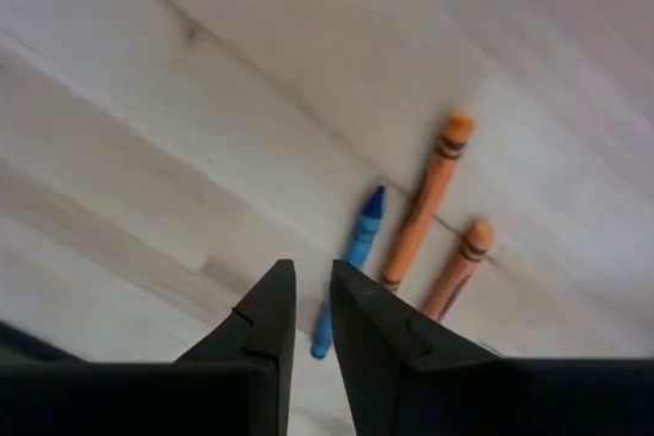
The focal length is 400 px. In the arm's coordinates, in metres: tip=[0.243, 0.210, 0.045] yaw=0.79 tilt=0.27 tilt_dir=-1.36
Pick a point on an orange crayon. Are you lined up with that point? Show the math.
Orange crayon: at (458, 131)
Where the gripper would land: (329, 195)
Offset right in the image ≈ 0.040 m
Offset up in the image ≈ 0.027 m
Image right, in the arm's axes = (cos(yaw), sin(yaw)) = (cos(0.79), sin(0.79)) = (0.704, 0.710)
Image up, in the arm's axes = (-sin(yaw), cos(yaw)) = (-0.710, 0.704)
Move = offset right × image right + offset up × image up = 0.040 × (0.704, 0.710) + 0.027 × (-0.710, 0.704) = (0.009, 0.047) m
New position = tip + move = (0.243, 0.210) + (0.009, 0.047) = (0.252, 0.257) m
Distance to move = √(0.009² + 0.047²) = 0.048 m
Lined up (within 0.02 m)? 0.048 ≥ 0.02, so no
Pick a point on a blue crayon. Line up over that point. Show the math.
Blue crayon: at (369, 219)
Where the gripper would land: (329, 195)
Offset right in the image ≈ 0.016 m
Offset up in the image ≈ -0.008 m
Image right, in the arm's axes = (cos(yaw), sin(yaw)) = (cos(0.79), sin(0.79)) = (0.704, 0.710)
Image up, in the arm's axes = (-sin(yaw), cos(yaw)) = (-0.710, 0.704)
Move = offset right × image right + offset up × image up = 0.016 × (0.704, 0.710) + (-0.008) × (-0.710, 0.704) = (0.017, 0.006) m
New position = tip + move = (0.243, 0.210) + (0.017, 0.006) = (0.260, 0.216) m
Distance to move = √(0.017² + 0.006²) = 0.018 m
Lined up to begin with (within 0.02 m)? 0.018 < 0.02, so yes
